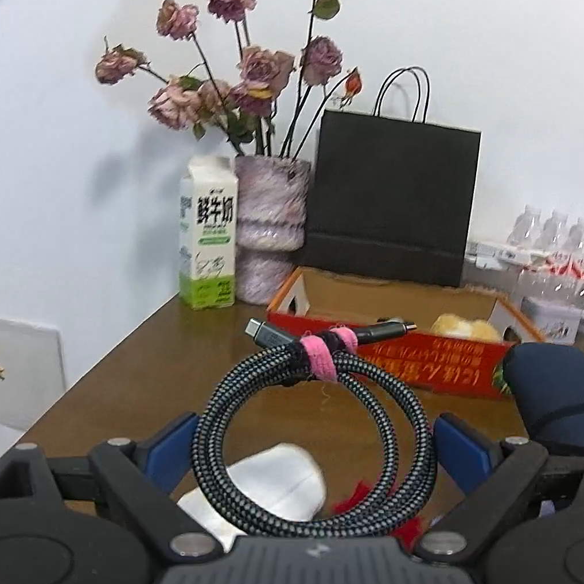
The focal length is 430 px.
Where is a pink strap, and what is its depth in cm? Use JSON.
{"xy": [316, 349], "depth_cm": 16.2}
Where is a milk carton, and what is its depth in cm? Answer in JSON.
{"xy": [208, 184], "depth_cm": 60.0}
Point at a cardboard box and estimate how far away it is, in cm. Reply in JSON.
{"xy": [314, 300], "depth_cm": 68.3}
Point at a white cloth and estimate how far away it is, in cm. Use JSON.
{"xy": [281, 479], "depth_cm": 29.1}
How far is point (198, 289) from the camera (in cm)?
64.3
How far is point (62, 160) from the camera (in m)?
0.747
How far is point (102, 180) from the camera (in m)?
0.761
